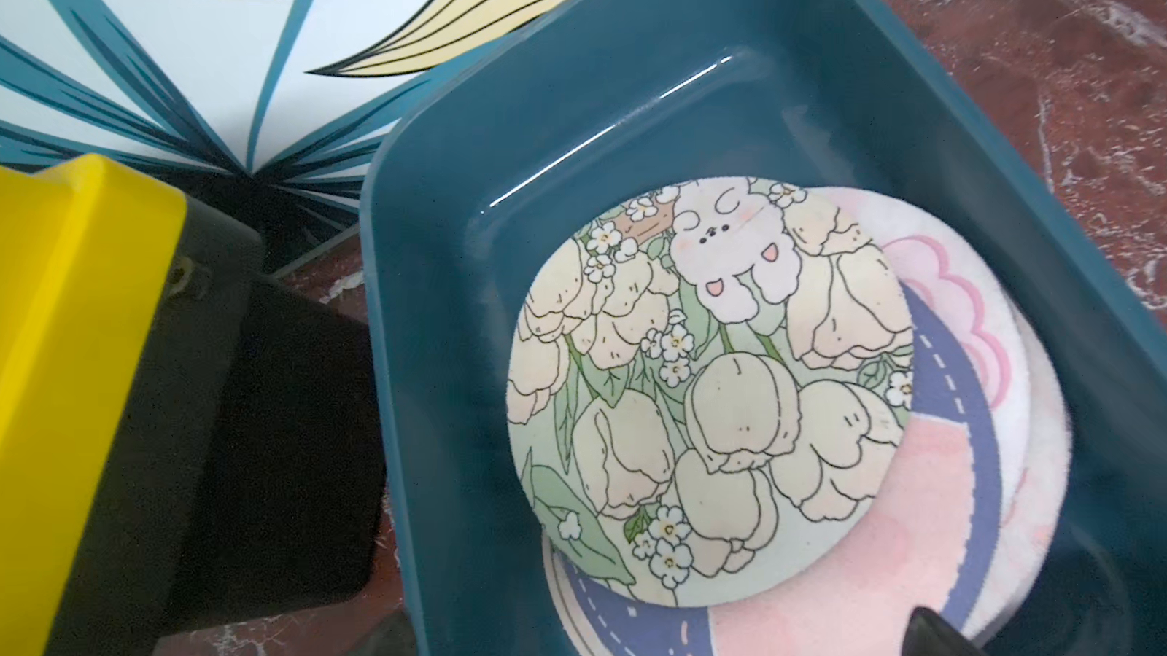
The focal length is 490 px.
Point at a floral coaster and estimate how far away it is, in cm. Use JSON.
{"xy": [710, 366], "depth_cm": 20.8}
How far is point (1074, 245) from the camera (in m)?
0.144
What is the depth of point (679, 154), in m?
0.283
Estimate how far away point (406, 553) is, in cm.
18.7
